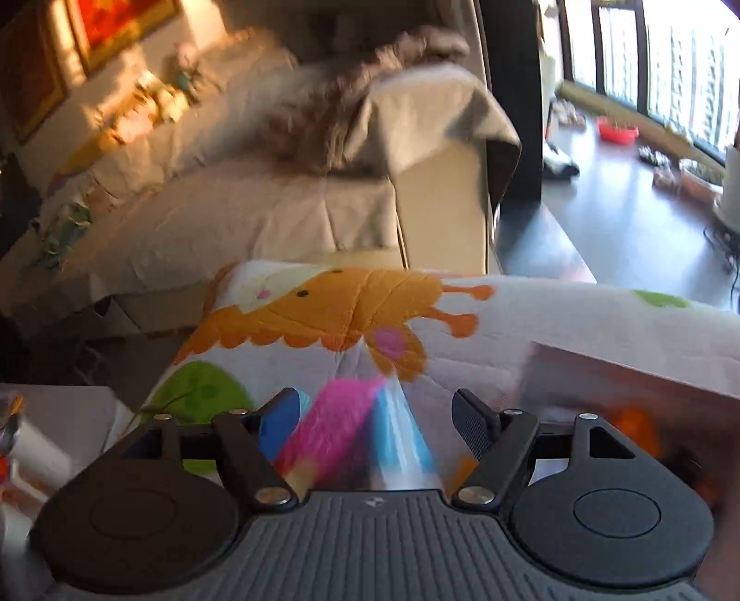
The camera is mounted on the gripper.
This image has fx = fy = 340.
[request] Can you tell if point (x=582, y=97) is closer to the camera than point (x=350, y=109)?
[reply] Nope.
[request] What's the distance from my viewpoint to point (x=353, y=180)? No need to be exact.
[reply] 76 centimetres.
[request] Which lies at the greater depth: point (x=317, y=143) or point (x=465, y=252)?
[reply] Point (x=465, y=252).
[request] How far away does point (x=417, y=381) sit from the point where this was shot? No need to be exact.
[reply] 26 centimetres.
